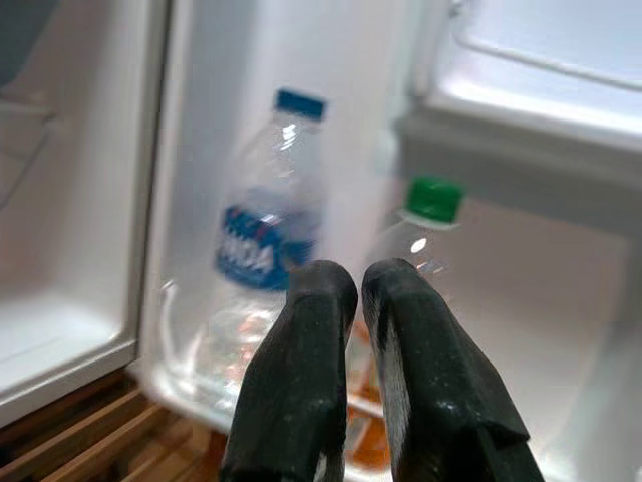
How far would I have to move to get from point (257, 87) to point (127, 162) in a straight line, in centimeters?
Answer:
Approx. 16.1 centimeters
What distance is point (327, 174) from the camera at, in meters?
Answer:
Approx. 0.272 meters
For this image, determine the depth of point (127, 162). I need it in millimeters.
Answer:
Approx. 351 millimeters
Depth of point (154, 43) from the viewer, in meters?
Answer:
Approx. 0.306 meters
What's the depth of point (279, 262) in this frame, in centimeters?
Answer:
Approx. 24.8 centimeters
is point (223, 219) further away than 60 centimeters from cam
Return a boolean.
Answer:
False
